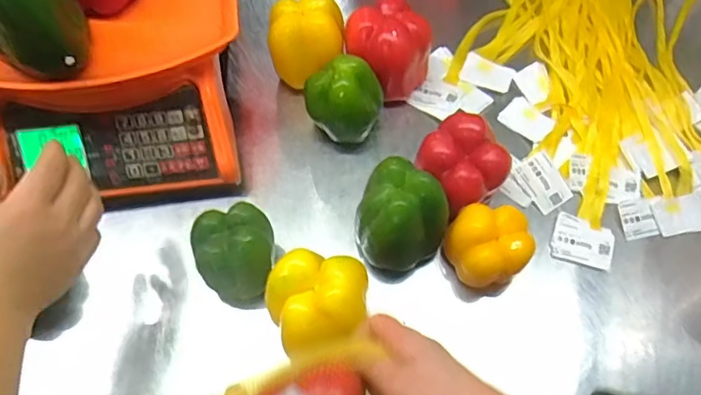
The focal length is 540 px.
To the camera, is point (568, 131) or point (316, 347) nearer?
point (316, 347)

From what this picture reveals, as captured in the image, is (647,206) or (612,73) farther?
(612,73)

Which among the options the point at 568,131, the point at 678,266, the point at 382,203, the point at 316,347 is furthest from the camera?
the point at 568,131

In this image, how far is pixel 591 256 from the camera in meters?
0.546

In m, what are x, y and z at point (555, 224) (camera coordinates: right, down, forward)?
(0.220, 0.029, 0.565)

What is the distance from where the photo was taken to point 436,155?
1.733 ft

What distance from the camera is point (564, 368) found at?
550mm

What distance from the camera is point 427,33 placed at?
1.986 feet

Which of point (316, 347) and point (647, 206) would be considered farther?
point (647, 206)

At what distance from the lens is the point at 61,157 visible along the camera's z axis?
455mm

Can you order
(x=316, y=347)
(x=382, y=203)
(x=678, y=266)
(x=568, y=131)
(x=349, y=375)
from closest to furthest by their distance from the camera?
(x=349, y=375), (x=316, y=347), (x=382, y=203), (x=678, y=266), (x=568, y=131)

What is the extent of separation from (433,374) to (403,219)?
17.9 cm

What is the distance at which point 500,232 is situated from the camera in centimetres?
49.9

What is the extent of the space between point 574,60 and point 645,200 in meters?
0.194

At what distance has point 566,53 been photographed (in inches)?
26.22

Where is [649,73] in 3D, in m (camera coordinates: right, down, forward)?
(0.367, -0.149, 0.655)

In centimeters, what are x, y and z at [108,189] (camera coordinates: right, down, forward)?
(-23.4, -0.5, 55.6)

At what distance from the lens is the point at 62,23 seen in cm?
49.7

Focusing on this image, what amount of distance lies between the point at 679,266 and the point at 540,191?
0.545ft

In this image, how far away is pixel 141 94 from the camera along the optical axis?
563mm

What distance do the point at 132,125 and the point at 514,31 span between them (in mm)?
461

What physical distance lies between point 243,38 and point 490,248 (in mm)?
419

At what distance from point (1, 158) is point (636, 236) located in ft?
2.117
